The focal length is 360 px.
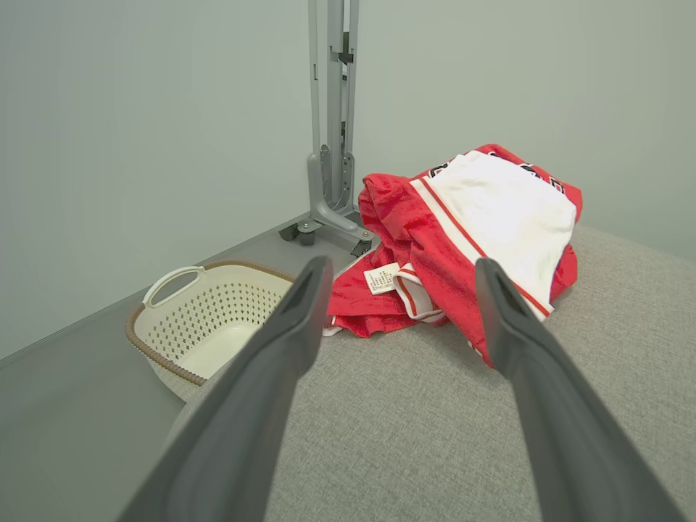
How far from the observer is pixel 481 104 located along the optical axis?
72.6 cm

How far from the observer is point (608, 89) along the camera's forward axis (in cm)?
57.0

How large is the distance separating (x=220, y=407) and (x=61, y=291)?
0.712 metres

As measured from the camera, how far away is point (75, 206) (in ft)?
1.917

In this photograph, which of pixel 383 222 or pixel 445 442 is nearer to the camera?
pixel 445 442

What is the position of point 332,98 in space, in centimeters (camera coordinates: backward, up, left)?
(-86.7, 40.3, 3.8)

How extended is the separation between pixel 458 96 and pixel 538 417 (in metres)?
0.821

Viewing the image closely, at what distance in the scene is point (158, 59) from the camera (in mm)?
578

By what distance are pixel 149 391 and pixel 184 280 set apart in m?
0.235

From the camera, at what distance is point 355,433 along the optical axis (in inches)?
8.72

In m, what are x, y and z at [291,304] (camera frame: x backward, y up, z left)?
(-0.089, -0.011, 0.014)

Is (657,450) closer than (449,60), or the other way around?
(657,450)

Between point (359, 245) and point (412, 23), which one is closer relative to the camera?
point (412, 23)

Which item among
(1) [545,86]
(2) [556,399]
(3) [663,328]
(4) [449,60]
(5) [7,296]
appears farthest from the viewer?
(4) [449,60]

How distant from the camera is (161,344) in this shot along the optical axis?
618 mm

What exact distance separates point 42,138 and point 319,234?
616mm

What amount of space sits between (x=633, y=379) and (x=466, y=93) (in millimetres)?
684

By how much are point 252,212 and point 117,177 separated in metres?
0.283

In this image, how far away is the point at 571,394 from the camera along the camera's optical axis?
6.0cm

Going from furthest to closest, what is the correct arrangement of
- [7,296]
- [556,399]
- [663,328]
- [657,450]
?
[7,296] > [663,328] > [657,450] > [556,399]

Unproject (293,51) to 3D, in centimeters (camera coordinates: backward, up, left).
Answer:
(-75.9, 45.3, 11.6)

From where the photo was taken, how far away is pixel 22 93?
0.481 metres

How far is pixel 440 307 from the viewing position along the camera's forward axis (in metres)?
0.241
